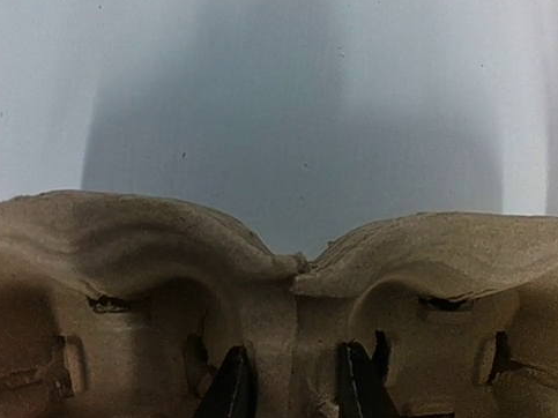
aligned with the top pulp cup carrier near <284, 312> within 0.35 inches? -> no
